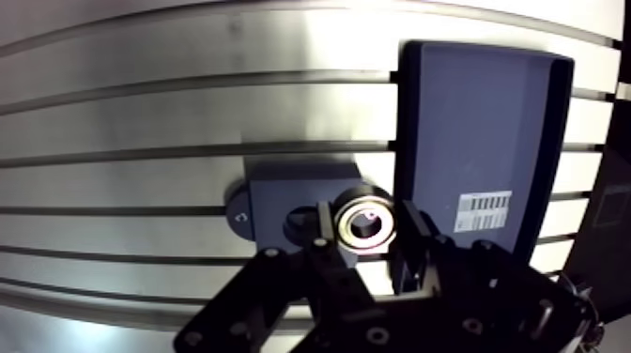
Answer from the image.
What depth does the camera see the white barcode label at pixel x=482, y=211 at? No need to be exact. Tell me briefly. The white barcode label at pixel x=482, y=211 sits about 272 millimetres away.
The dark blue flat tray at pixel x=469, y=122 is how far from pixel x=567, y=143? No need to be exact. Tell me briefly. I get 118 millimetres.
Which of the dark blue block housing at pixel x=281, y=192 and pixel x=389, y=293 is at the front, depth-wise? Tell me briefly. Closer: the dark blue block housing at pixel x=281, y=192
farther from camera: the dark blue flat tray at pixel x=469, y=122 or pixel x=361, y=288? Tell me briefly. The dark blue flat tray at pixel x=469, y=122 sits farther back.
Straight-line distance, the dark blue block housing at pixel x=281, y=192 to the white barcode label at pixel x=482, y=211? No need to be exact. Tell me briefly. It comes to 167 millimetres.
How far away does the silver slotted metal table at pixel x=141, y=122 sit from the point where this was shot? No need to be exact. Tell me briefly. Approximately 240 millimetres.
